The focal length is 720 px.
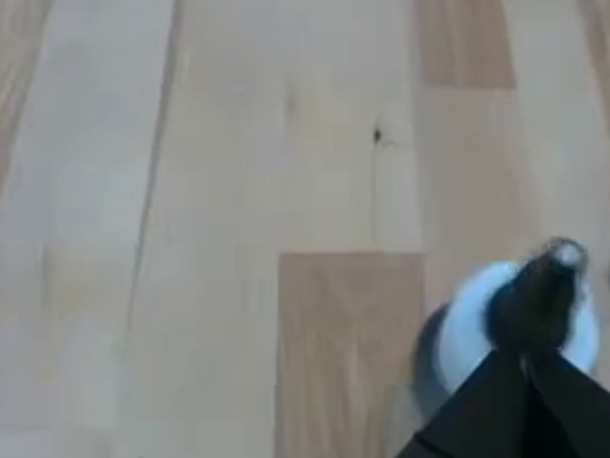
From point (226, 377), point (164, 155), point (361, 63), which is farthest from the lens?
point (361, 63)

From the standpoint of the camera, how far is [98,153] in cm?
26.1

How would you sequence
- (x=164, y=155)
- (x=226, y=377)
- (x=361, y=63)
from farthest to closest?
(x=361, y=63) → (x=164, y=155) → (x=226, y=377)

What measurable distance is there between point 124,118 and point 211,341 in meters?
0.092

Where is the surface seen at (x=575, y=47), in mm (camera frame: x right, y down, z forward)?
(113, -77, 288)

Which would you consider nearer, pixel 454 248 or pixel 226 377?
pixel 226 377

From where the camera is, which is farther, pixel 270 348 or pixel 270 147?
pixel 270 147

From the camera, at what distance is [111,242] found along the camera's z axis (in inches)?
9.55

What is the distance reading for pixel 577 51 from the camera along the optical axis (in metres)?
0.287

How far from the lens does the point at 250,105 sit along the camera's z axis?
27.2 cm

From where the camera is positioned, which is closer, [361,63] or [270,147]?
[270,147]

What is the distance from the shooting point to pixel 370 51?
11.26 inches

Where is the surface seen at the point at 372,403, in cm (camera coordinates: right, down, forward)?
(2.0, 5.2, 21.1)

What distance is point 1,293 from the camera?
234 millimetres

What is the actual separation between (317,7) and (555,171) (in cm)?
11.8

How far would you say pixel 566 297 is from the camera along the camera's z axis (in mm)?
106

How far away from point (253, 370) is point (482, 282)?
0.108 meters

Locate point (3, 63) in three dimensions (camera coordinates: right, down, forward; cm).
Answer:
(-10.4, -5.8, 28.3)

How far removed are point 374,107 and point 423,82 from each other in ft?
0.077

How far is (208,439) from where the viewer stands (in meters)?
0.208

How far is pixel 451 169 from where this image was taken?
25.5cm

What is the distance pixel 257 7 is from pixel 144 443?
0.174m

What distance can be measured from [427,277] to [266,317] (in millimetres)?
53
